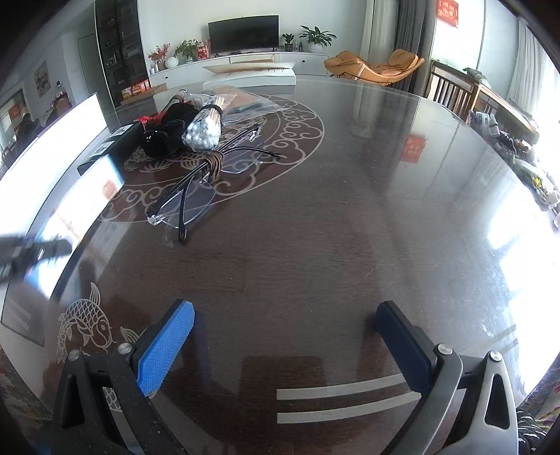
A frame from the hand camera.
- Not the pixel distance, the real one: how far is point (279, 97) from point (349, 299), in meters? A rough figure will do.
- 0.38 m
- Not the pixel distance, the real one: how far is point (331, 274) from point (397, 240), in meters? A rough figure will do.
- 0.06 m
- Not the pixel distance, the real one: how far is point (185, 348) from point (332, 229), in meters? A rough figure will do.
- 0.13 m
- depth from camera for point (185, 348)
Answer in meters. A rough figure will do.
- 0.11 m
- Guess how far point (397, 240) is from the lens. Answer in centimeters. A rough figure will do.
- 15 cm
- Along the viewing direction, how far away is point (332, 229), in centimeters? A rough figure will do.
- 16 cm
